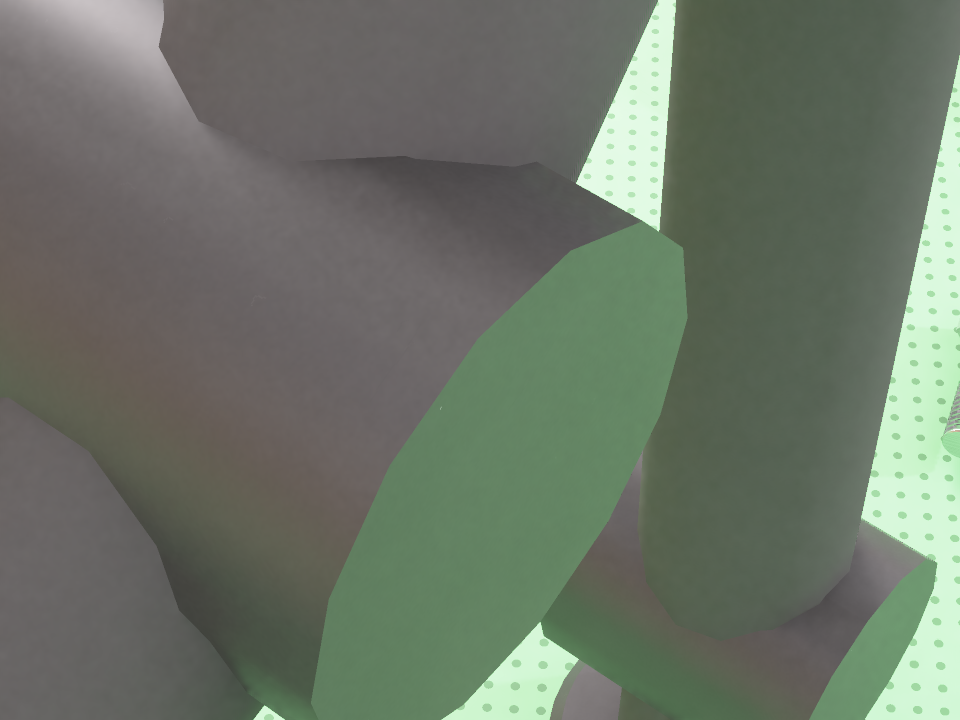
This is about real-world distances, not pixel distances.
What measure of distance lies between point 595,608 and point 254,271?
1.250 feet

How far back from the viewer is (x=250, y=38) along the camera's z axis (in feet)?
0.898

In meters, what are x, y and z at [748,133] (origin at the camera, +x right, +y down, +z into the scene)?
(0.055, -0.046, 0.462)

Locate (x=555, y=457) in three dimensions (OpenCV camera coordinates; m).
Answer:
(0.010, 0.013, 0.293)

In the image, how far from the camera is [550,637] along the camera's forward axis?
65.8cm

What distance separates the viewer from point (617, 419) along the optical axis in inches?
12.00

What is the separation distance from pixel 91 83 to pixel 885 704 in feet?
1.757

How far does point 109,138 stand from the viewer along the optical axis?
0.900 ft

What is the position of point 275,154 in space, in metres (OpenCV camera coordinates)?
(-0.024, -0.025, 0.272)

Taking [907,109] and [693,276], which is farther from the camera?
[693,276]

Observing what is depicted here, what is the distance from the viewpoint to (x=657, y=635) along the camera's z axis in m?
0.622

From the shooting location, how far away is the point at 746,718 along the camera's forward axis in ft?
2.016

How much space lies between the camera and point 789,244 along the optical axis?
483mm

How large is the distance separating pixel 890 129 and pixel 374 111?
21.1 centimetres

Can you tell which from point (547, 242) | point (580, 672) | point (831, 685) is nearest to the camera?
point (547, 242)

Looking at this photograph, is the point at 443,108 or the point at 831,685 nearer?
the point at 443,108

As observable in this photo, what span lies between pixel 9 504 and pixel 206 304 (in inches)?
1.39

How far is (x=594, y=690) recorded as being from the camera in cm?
72.0

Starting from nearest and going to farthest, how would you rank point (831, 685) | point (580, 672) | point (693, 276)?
point (693, 276) < point (831, 685) < point (580, 672)

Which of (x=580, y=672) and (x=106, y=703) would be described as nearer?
(x=106, y=703)

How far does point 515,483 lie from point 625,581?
1.130 ft

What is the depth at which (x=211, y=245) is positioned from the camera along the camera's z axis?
0.266 m

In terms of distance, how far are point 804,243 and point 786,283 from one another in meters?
0.014
